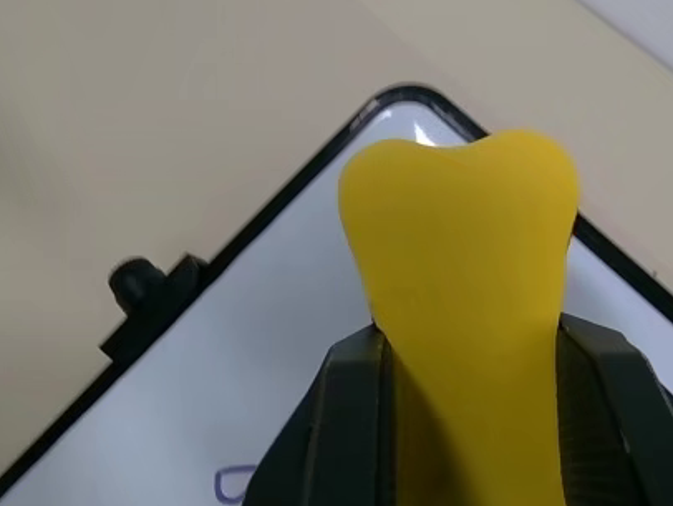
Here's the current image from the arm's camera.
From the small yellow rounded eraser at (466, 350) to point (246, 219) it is 3.4in.
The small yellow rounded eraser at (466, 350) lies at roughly 3.5in from the camera.
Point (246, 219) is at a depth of 6.4in.
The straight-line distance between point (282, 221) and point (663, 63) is 3.9in.
